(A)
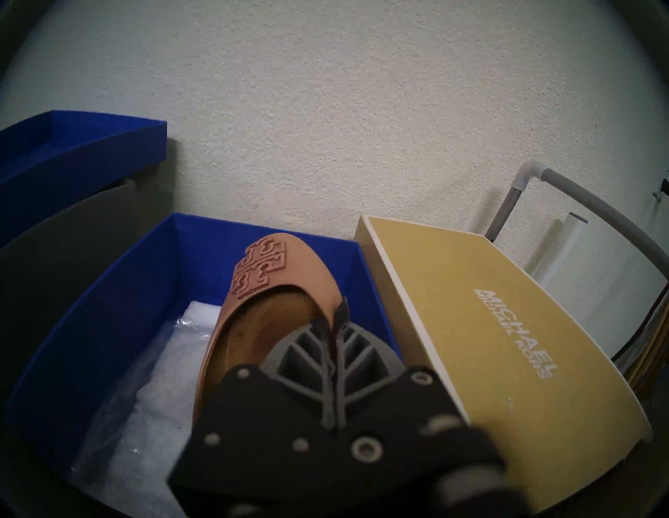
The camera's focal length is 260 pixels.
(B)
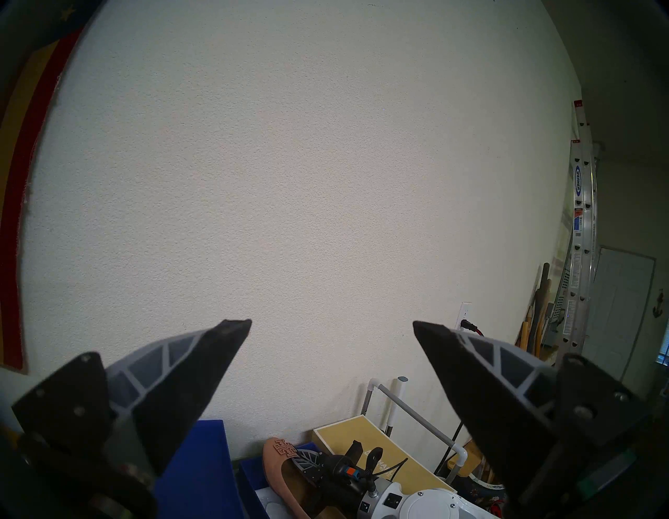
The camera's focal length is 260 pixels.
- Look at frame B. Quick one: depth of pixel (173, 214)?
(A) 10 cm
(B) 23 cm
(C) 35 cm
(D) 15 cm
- (C) 35 cm
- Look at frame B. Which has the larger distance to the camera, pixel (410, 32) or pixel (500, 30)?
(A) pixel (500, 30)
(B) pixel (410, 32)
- (A) pixel (500, 30)
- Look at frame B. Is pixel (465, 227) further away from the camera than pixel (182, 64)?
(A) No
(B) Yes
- (B) Yes
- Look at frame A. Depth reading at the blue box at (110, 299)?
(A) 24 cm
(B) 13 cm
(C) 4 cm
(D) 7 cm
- (B) 13 cm
